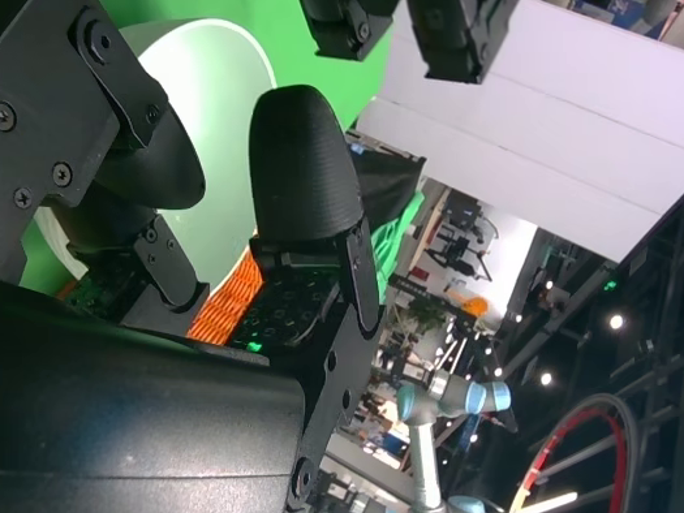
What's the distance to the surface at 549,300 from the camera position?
Roughly 511 centimeters.
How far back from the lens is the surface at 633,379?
Roughly 393 centimeters.
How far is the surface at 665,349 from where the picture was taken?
Roughly 365 centimeters.
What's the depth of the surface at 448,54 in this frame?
Roughly 24 centimeters.
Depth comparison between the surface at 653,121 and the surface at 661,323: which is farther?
The surface at 661,323.
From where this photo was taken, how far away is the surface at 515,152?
Roughly 249 centimeters.
